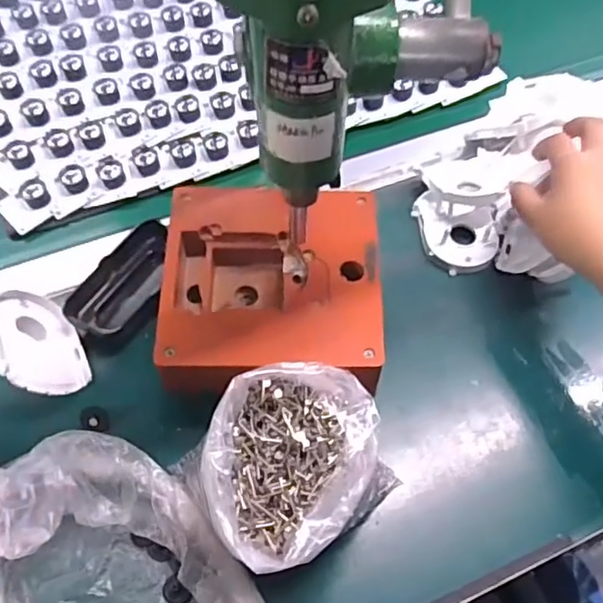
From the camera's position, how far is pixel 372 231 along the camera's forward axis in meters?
0.442

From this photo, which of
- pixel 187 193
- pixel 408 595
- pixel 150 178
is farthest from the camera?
pixel 150 178

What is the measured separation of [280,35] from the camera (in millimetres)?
269

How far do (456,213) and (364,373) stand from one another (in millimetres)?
215

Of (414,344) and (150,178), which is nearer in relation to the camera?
(414,344)

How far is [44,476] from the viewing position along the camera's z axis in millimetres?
358

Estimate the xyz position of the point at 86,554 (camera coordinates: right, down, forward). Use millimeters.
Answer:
(-144, 170, 374)

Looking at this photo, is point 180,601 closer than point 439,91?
Yes

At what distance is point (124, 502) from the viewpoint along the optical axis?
1.226 ft

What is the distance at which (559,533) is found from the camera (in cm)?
38.3

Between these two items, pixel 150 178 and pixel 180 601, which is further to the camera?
pixel 150 178

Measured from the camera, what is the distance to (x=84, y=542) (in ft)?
1.239

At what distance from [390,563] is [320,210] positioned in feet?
0.858

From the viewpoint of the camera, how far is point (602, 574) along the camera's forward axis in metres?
0.577

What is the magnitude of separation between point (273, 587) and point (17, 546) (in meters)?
0.156

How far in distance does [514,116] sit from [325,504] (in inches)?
17.18

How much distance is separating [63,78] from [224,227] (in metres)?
0.288

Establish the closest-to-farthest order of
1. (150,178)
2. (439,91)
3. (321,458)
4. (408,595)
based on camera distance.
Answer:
(321,458) → (408,595) → (150,178) → (439,91)

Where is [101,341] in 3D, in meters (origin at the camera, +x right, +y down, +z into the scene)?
(-0.160, 0.036, 0.480)

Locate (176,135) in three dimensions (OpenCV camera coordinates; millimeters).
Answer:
(-115, -146, 586)

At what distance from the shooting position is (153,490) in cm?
36.4

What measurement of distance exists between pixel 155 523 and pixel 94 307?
187mm

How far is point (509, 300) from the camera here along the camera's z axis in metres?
0.508
